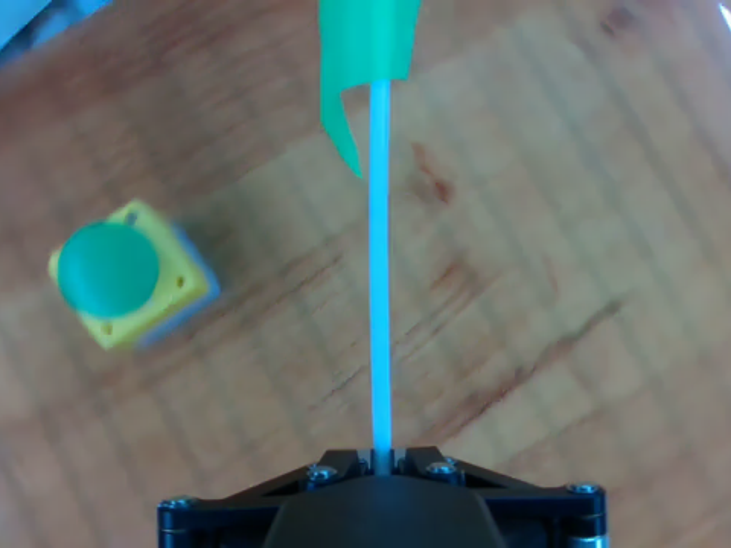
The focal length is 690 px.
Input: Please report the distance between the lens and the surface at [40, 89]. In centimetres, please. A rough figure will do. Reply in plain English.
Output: It's 53cm away.
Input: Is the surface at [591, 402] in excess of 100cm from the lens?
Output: no
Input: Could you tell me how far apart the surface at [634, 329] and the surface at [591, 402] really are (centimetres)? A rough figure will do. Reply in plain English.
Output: Just about 6cm.
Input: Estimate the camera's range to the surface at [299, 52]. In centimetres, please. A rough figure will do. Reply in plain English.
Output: Looks like 52cm.
